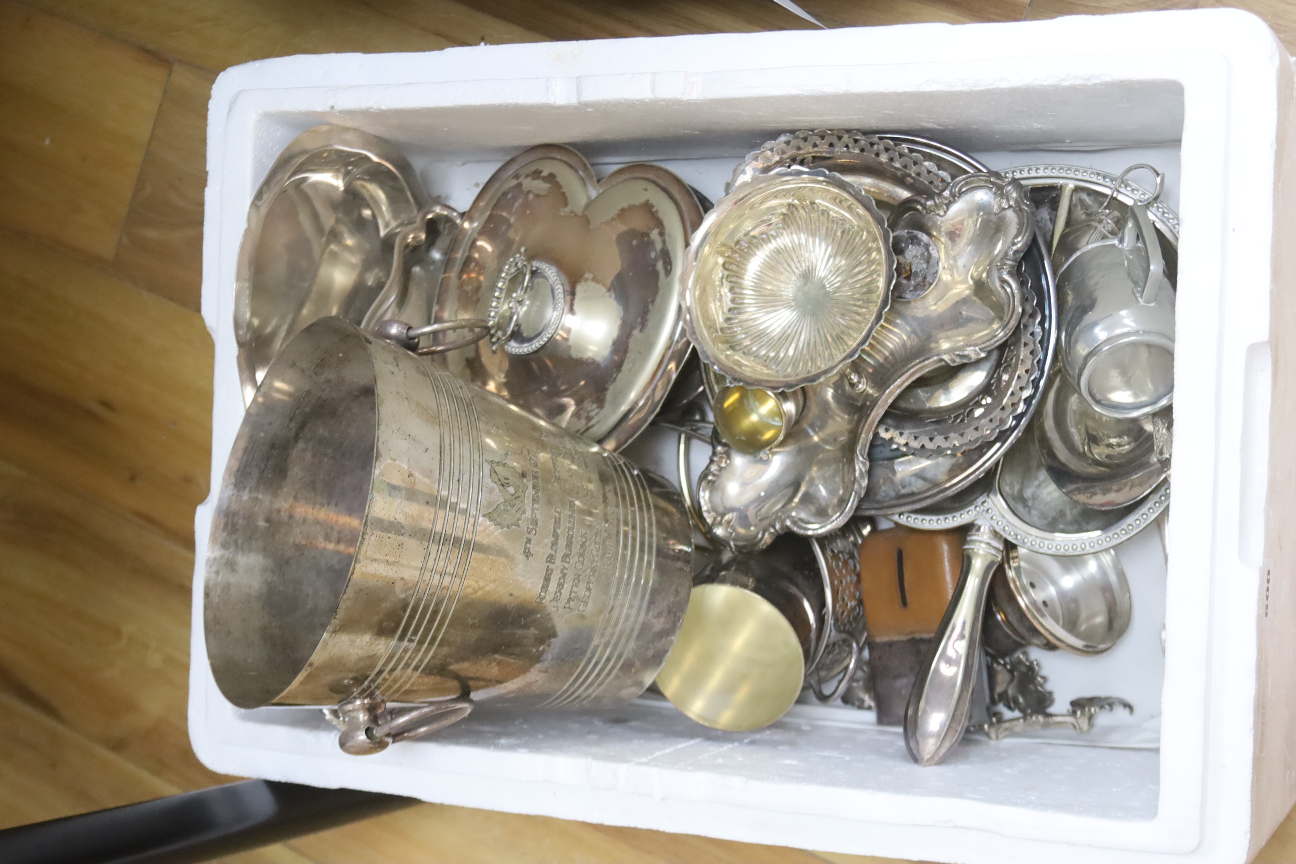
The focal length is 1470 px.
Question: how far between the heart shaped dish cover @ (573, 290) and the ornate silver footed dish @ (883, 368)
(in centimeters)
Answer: Approximately 16.2 centimetres.

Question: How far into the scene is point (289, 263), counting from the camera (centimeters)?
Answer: Roughly 74.5 centimetres.

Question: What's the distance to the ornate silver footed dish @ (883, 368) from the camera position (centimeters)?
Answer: Approximately 66.1 centimetres.

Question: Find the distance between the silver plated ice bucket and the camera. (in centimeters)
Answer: Looks like 58.3 centimetres.

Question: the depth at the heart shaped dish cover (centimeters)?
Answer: Approximately 72.8 centimetres.

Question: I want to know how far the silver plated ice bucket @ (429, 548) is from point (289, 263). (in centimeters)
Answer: roughly 22.9 centimetres

